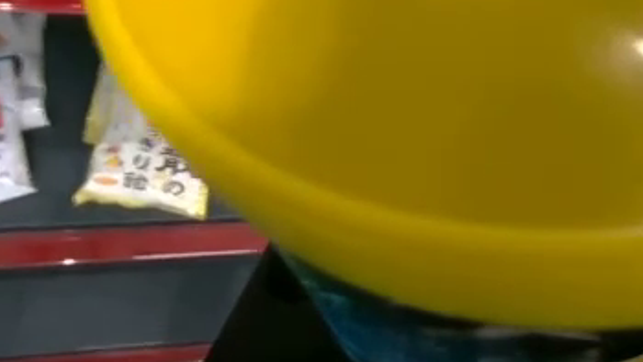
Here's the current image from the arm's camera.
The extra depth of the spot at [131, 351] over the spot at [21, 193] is 34.5 centimetres.
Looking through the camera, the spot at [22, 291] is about 104.5 centimetres away.
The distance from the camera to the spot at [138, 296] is 104.0 centimetres.
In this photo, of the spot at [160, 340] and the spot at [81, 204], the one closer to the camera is the spot at [81, 204].
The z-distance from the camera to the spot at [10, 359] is 101.5 centimetres.
